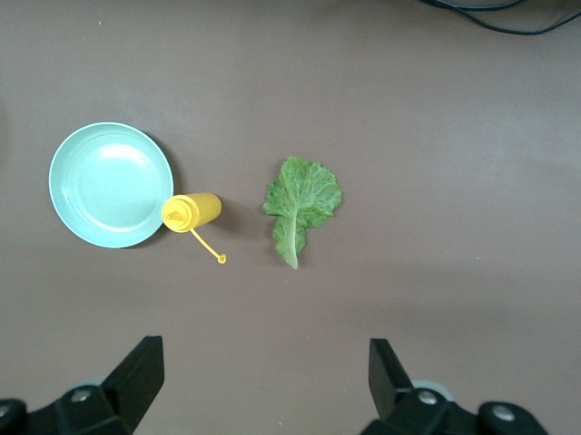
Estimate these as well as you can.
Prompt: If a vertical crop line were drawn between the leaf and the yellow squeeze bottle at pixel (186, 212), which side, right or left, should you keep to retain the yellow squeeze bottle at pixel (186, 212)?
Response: left

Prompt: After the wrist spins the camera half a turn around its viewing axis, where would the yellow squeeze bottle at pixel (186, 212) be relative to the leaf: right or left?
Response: right

